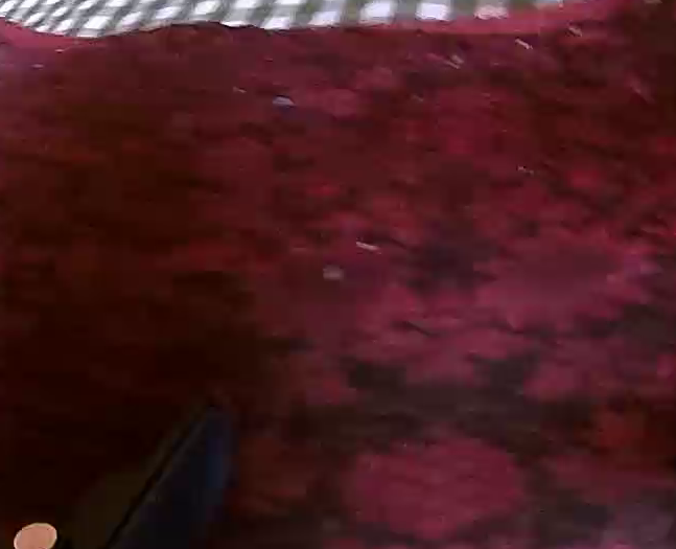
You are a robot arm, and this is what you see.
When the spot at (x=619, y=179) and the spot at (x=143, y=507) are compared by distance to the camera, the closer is the spot at (x=143, y=507).
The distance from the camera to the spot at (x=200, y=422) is 107 mm.
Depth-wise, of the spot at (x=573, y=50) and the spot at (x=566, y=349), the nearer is the spot at (x=566, y=349).
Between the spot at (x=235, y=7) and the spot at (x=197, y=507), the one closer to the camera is the spot at (x=197, y=507).
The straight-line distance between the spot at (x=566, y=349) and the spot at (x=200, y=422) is 70 mm.
